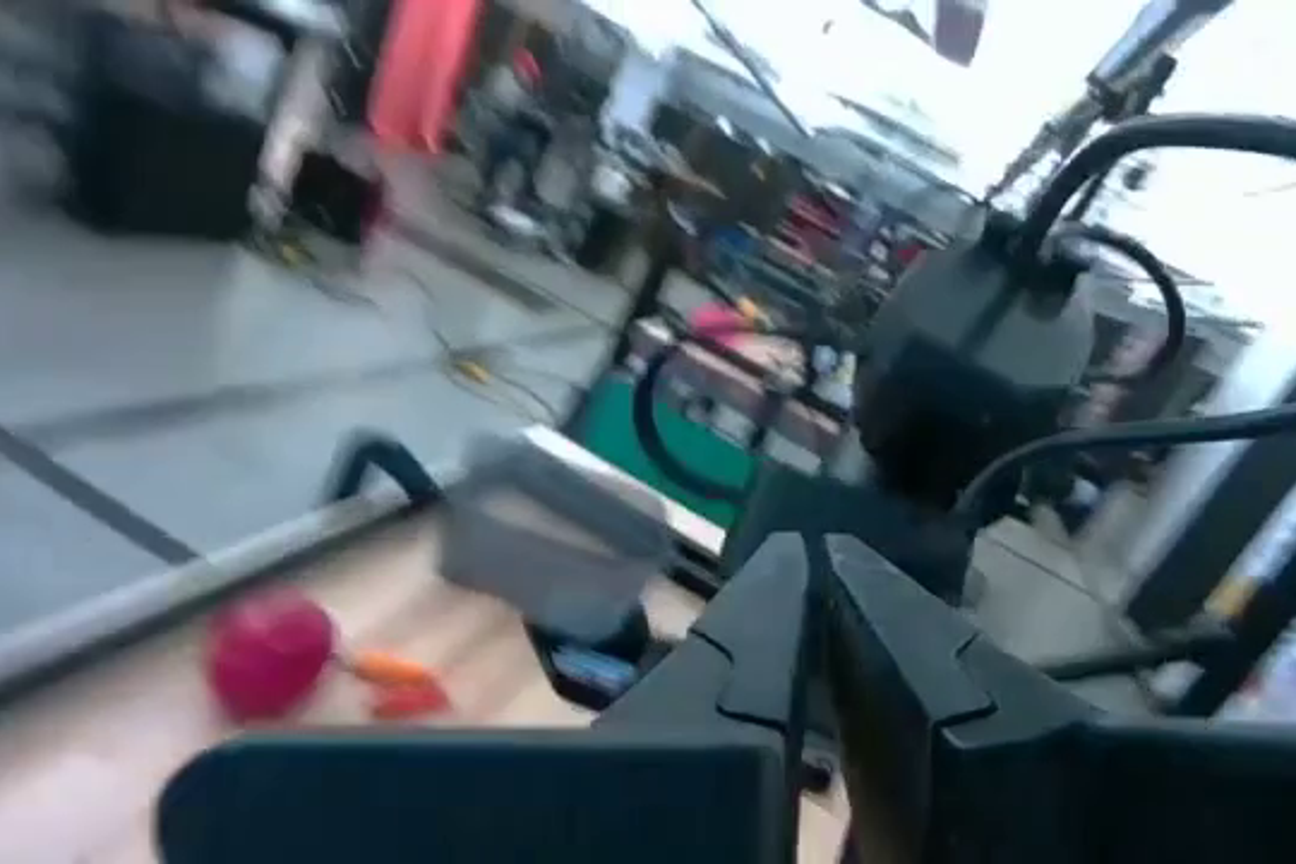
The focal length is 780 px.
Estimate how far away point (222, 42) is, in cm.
325.9
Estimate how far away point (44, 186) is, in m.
3.08
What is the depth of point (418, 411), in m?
2.91
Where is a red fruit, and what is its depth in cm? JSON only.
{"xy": [272, 634], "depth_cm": 44.0}
